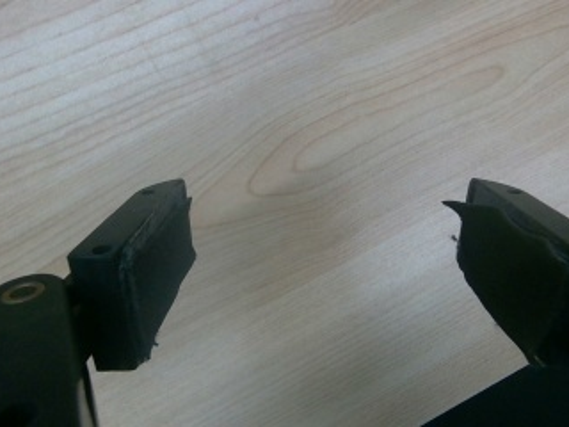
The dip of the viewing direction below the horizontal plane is 88°.
